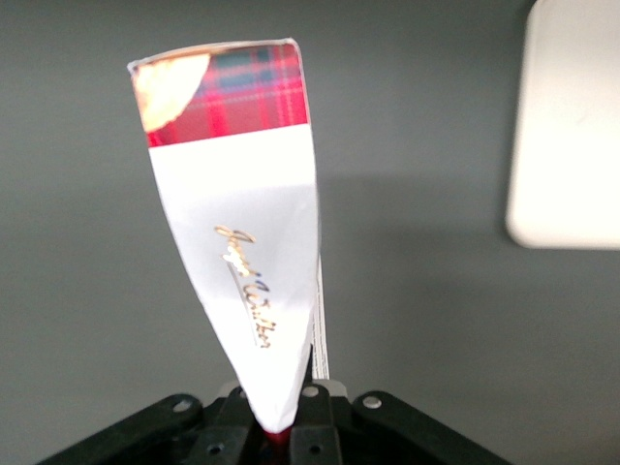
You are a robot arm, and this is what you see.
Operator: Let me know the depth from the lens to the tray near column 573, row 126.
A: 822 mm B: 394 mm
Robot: B
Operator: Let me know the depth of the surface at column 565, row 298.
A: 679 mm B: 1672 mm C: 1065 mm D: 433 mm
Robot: D
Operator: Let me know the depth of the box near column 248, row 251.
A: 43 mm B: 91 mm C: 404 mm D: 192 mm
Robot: B
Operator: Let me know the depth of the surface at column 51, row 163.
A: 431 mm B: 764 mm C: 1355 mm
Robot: A
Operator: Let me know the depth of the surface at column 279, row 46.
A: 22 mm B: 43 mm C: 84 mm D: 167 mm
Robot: C
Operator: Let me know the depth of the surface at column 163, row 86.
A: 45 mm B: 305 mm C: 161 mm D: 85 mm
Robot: D
